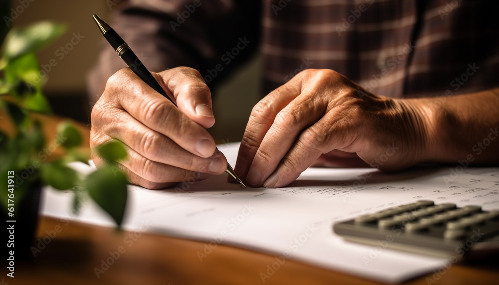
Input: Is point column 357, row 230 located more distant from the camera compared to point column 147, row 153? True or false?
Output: false
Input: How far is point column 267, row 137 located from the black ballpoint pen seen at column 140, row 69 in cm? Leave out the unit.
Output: 8.5
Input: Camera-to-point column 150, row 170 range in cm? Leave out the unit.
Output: 37.6
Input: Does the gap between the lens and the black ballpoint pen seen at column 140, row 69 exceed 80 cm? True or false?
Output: false
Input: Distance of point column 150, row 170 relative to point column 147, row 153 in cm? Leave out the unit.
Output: 1.0
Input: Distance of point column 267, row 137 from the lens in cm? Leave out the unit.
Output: 38.6
